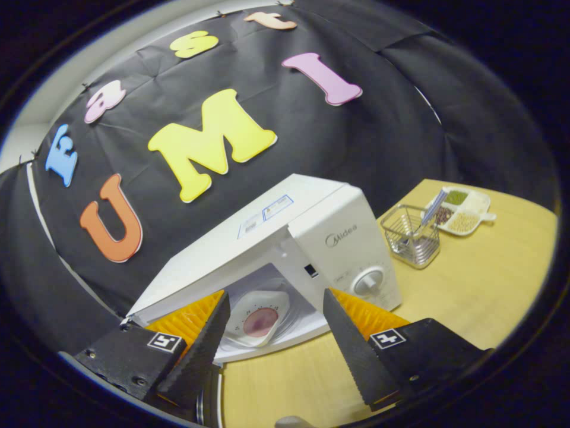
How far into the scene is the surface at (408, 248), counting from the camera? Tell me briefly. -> It's roughly 13 inches from the lens.
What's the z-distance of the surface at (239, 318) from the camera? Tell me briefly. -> 14 inches or so.
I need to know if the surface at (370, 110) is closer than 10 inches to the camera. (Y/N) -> N
